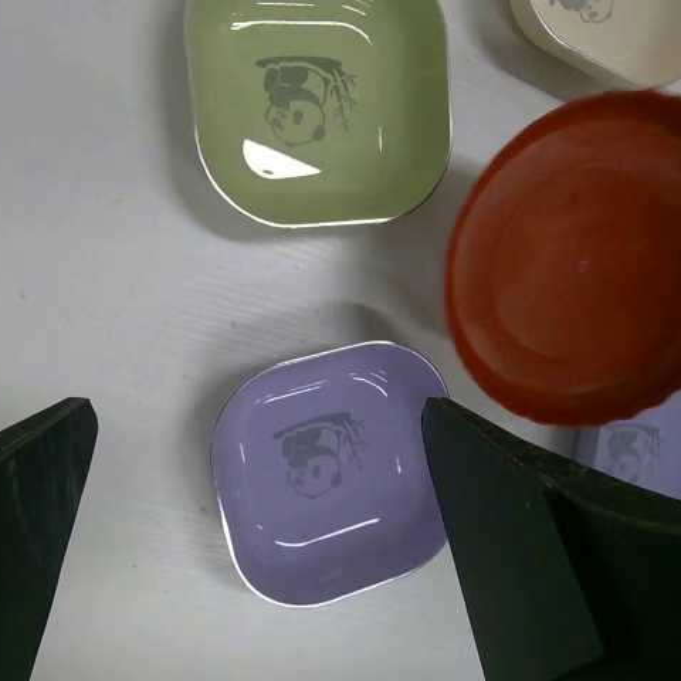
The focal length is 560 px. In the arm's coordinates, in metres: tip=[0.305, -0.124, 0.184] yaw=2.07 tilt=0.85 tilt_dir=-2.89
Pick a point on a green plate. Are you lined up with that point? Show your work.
Green plate: pixel (317, 114)
Going straight down, the gripper lands at: (188, 357)
Offset right in the picture ≈ 0.075 m
Offset up in the picture ≈ 0.138 m
Picture right, in the arm's axes = (cos(yaw), sin(yaw)) = (cos(2.07), sin(2.07)) = (-0.479, 0.878)
Picture up, in the arm's axes = (-sin(yaw), cos(yaw)) = (-0.878, -0.479)
Move = offset right × picture right + offset up × picture up = 0.075 × (-0.479, 0.878) + 0.138 × (-0.878, -0.479) = (-0.157, 0.000) m
Goal = tip + move = (0.305, -0.124) + (-0.157, 0.000) = (0.148, -0.124) m
Length of the move = √((-0.157)² + 0.000²) = 0.157 m
Lined up (within 0.02 m)? 0.157 ≥ 0.02, so no
